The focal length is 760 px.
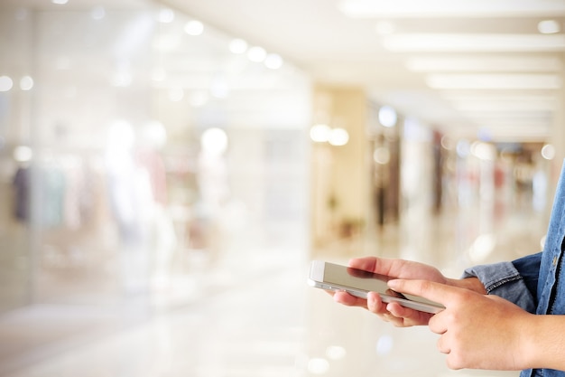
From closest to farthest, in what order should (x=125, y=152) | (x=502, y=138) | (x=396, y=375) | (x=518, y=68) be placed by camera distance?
(x=396, y=375)
(x=125, y=152)
(x=518, y=68)
(x=502, y=138)

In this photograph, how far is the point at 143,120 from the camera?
26.9 feet

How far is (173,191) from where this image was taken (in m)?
8.83

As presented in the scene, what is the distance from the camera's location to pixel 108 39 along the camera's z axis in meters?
8.11

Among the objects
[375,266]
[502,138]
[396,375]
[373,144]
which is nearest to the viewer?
[375,266]

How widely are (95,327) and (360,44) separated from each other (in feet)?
19.2

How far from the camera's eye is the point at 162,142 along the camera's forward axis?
8.48 metres

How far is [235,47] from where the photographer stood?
10555mm

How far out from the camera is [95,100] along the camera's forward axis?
8.12m

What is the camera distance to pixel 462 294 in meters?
1.02

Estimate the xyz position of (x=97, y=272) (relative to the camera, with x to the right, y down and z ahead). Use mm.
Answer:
(-2012, 915, 8297)

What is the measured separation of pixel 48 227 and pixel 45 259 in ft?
1.11

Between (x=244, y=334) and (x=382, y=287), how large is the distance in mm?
5629

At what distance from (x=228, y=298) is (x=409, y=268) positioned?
8.11 meters

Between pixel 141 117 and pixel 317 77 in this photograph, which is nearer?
pixel 141 117

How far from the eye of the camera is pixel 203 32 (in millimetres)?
9500

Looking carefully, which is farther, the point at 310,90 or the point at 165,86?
the point at 310,90

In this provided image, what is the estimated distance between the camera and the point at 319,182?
1625 centimetres

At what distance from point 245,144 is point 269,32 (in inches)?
61.9

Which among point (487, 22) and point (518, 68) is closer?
point (487, 22)

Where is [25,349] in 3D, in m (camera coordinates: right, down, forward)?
(-2.11, 1.32, 6.26)

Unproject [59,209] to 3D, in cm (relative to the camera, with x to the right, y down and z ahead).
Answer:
(-235, 22, 799)

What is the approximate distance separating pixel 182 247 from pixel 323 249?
6514 mm
